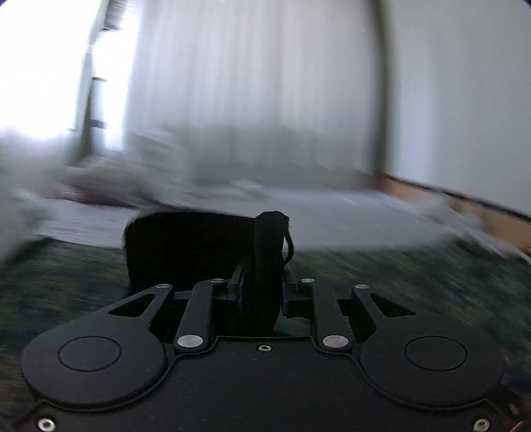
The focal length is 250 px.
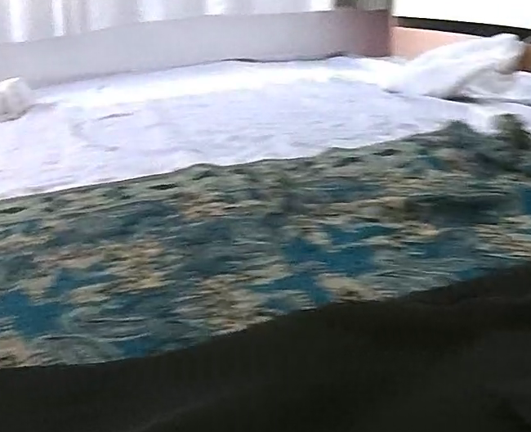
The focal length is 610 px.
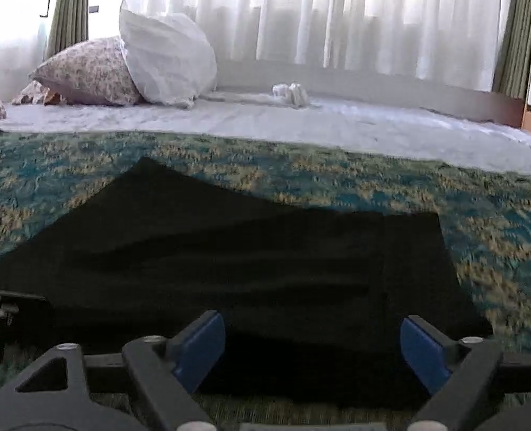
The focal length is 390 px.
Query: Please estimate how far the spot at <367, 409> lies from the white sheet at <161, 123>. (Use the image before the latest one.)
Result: I get 0.80 m.
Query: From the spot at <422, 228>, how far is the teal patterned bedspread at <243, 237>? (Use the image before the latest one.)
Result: Approximately 0.15 m.
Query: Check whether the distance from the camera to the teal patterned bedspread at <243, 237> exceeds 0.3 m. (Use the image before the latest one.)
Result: yes
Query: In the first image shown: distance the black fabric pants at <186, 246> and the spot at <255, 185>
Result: 1.16 m or so.
